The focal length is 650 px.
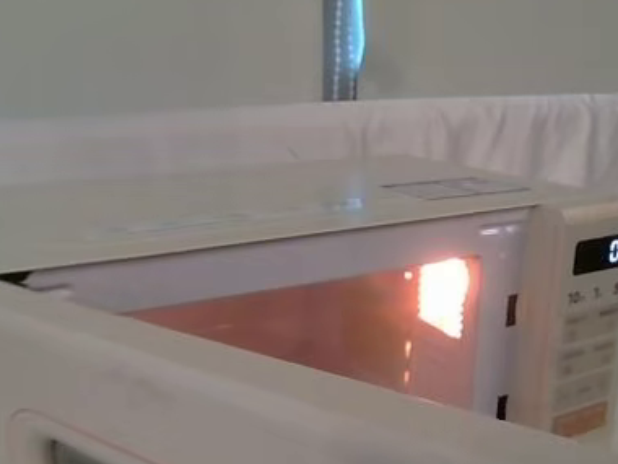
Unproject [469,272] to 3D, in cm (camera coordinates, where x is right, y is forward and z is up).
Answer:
(10.5, 42.3, -2.7)

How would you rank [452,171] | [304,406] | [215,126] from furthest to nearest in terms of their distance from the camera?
1. [215,126]
2. [452,171]
3. [304,406]

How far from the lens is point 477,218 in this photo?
0.41 meters

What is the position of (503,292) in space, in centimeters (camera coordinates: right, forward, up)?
(13.0, 43.2, -4.1)

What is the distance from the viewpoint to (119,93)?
86.5 centimetres

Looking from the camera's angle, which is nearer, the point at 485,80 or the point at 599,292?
the point at 599,292

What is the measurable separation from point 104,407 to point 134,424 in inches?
0.58

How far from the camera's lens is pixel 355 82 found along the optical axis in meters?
0.99

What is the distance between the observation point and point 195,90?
90.3cm

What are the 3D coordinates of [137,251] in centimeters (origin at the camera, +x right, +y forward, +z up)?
(-8.5, 31.7, -1.0)

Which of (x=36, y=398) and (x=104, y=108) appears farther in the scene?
(x=104, y=108)

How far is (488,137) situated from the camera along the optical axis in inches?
32.18

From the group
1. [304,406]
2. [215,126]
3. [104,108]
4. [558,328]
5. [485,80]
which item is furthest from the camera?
[485,80]

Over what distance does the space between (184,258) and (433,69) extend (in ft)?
2.74

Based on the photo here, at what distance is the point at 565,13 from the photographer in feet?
3.73

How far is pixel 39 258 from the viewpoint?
0.30 meters

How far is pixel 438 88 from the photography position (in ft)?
3.53

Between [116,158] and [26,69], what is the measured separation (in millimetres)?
279

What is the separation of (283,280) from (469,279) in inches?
5.51

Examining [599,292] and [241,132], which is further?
[241,132]

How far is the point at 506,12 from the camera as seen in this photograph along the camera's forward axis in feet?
3.60

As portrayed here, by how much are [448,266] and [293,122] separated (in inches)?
13.39

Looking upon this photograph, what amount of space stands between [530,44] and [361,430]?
109.4cm
